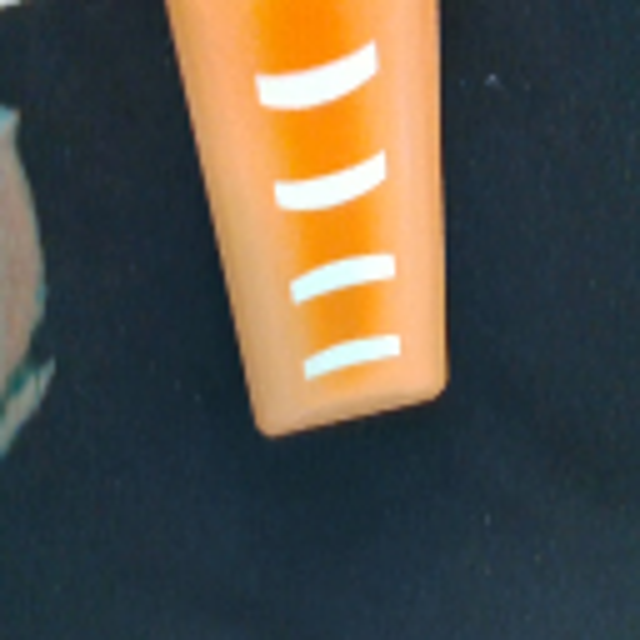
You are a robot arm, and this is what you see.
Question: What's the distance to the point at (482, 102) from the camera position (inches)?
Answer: 4.6 in.

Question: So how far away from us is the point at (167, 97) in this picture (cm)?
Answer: 11.8 cm.

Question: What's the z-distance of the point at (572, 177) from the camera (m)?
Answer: 0.121 m.

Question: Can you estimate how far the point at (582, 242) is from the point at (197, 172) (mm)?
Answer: 80 mm.

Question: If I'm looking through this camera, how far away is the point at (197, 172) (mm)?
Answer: 124 mm.

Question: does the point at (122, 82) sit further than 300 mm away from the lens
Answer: No.

